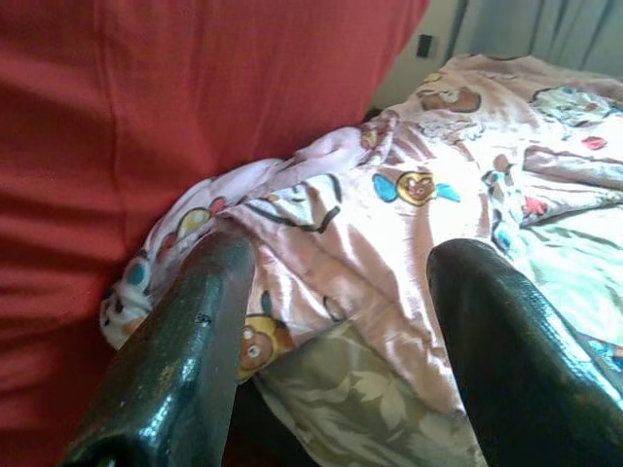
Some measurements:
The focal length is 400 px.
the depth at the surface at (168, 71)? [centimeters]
42.9 centimeters
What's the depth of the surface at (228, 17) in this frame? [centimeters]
43.7 centimeters
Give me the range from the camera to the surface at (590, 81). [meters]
1.181 meters
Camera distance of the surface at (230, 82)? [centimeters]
51.8 centimeters
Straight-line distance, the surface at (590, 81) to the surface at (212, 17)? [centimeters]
125.3 centimeters
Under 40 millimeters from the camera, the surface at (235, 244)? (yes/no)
no
